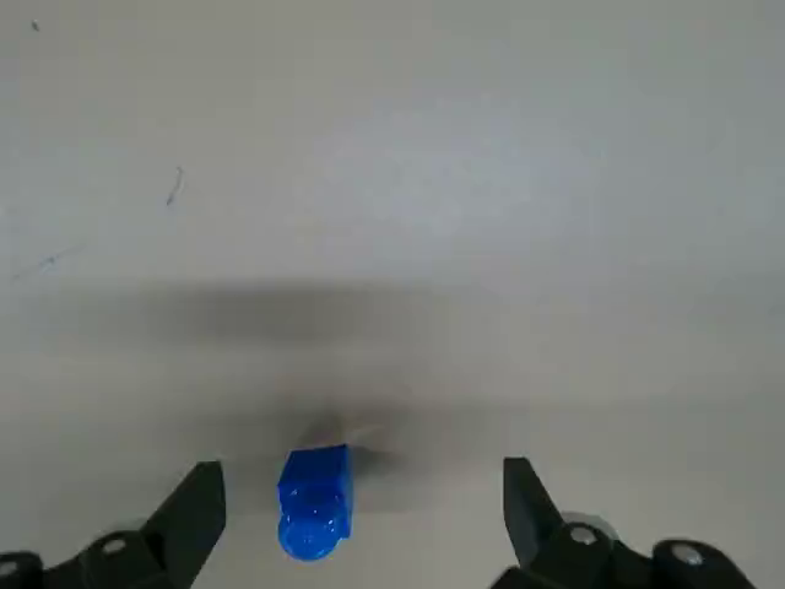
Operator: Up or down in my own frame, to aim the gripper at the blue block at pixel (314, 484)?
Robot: down
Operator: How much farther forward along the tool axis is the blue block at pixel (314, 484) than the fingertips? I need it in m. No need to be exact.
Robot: 0.05
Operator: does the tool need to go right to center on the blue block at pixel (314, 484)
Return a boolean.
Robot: False
